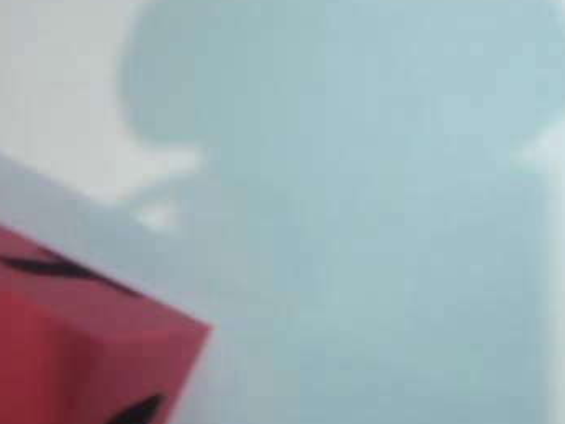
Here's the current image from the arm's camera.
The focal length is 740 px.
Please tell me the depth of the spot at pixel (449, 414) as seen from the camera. 5.2 inches
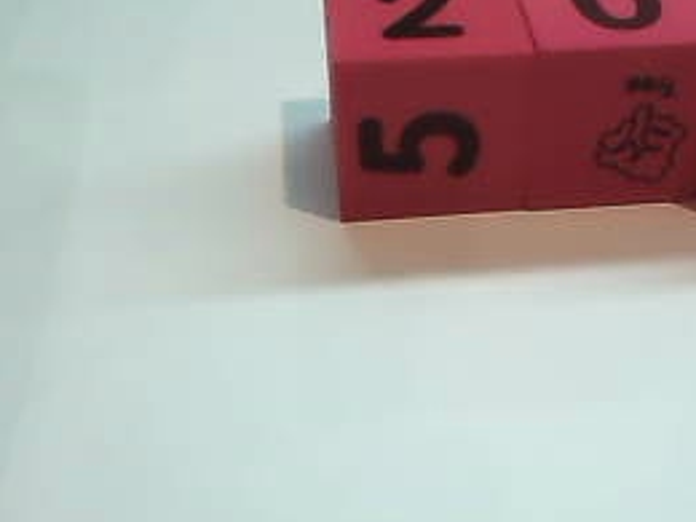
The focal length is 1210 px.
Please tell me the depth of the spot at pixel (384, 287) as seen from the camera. 12.0 inches
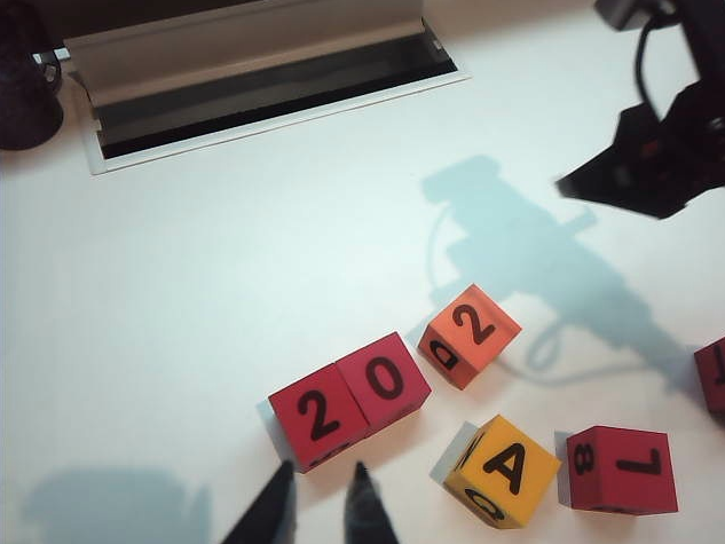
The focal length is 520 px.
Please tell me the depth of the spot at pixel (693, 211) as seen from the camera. 20.0 inches
